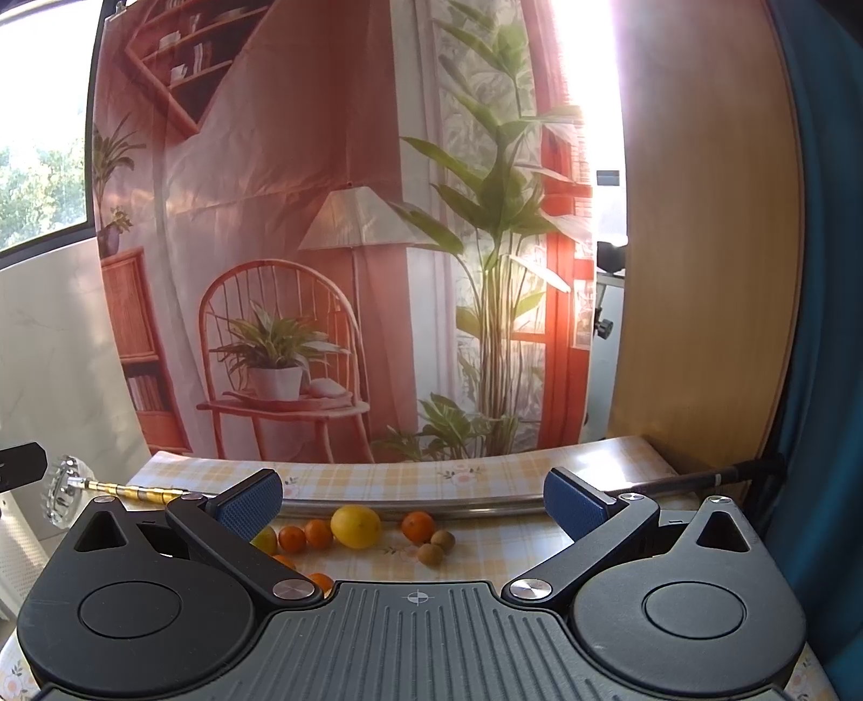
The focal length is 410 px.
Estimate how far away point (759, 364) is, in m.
0.45
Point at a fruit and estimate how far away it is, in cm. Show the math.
Pixel: (355, 524)
Edge pixels: (330, 527), (381, 527)
Size in pixels = 381 - 330 = 51 px
True size ~ 6.0 cm
Depth = focal length * true size / size in pixels = 410 * 6.0 / 51 = 48.2 cm
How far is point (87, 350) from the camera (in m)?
1.03
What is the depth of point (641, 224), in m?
0.55
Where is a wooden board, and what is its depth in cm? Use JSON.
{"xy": [714, 203], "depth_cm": 43.4}
